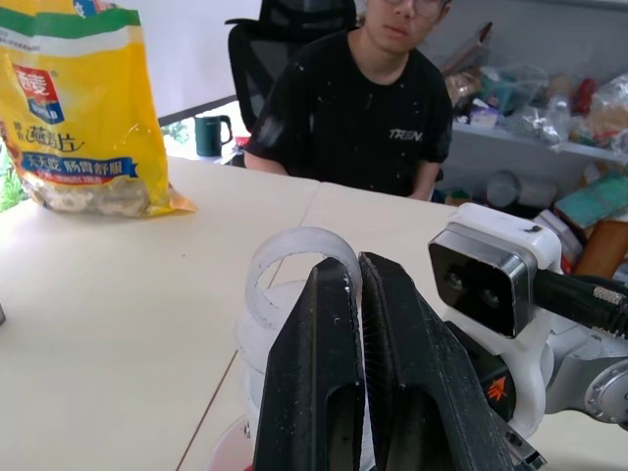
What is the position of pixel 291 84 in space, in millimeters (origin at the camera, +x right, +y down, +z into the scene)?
(-46, -349, 868)

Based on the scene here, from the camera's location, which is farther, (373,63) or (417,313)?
(373,63)

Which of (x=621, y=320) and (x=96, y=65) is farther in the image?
(x=96, y=65)

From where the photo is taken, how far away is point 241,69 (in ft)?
3.584

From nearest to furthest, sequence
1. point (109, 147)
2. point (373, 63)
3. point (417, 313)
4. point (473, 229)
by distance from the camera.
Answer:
point (417, 313) < point (473, 229) < point (109, 147) < point (373, 63)

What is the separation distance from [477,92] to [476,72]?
7.8 centimetres

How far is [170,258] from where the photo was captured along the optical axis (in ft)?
1.502

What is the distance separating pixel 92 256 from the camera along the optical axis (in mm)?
441

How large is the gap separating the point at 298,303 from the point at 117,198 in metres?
0.476

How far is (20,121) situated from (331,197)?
0.434 m

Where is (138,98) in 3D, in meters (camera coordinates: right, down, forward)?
(-0.201, -0.164, 0.446)

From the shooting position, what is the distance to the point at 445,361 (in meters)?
0.065

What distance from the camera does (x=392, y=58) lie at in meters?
0.831

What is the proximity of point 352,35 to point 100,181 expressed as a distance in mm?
651

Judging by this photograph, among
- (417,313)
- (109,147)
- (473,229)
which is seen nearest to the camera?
(417,313)

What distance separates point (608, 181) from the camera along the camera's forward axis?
1405 mm

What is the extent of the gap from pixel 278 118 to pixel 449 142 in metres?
0.470

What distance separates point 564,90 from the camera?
1.376 m

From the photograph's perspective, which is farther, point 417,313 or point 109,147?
point 109,147

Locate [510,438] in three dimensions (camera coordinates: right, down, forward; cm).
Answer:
(7.5, 7.6, 14.5)

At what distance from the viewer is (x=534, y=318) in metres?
0.158

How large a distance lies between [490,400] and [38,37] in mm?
494

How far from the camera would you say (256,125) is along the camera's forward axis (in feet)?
2.995
